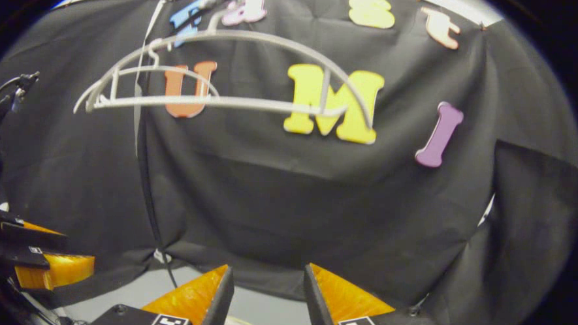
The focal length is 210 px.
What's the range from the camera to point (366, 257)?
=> 0.861 m
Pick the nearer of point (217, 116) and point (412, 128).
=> point (412, 128)
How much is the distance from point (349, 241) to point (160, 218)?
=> 0.967 m
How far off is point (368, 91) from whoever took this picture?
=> 0.721 m
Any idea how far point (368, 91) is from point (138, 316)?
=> 0.858 m
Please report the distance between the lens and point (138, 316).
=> 0.047 m
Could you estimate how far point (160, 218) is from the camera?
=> 0.927 m
